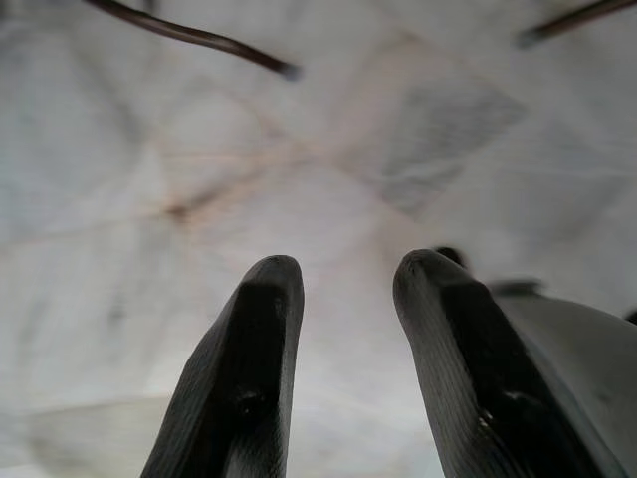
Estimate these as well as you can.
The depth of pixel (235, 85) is 735mm.
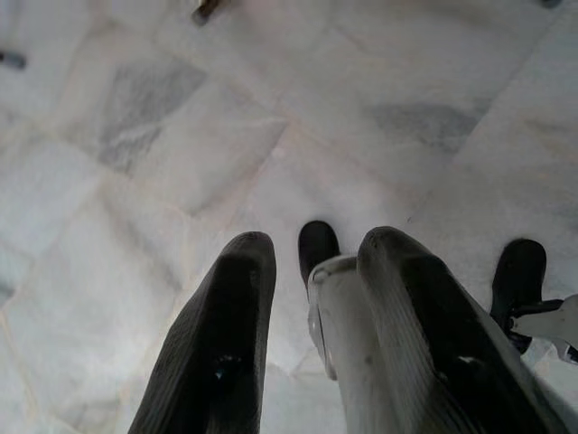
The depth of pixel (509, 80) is 641mm.
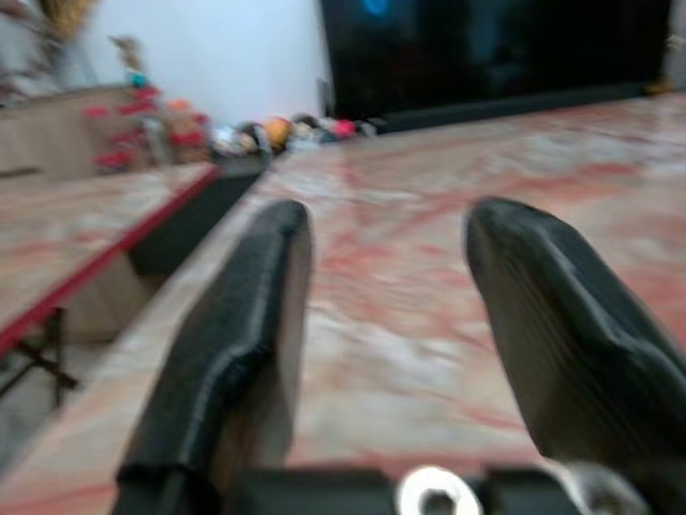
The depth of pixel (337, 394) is 233mm.
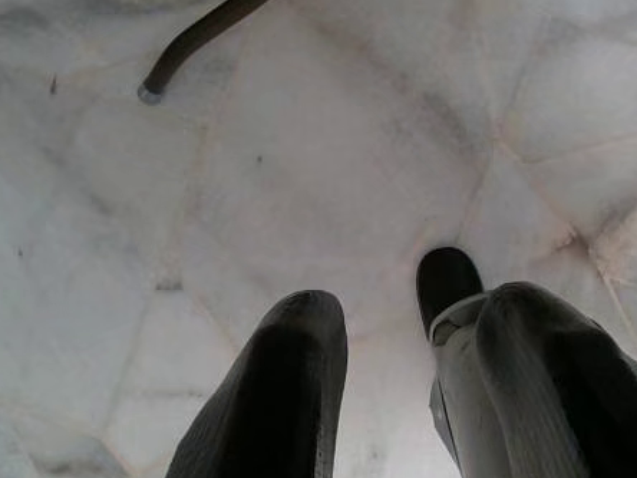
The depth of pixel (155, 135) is 694mm.
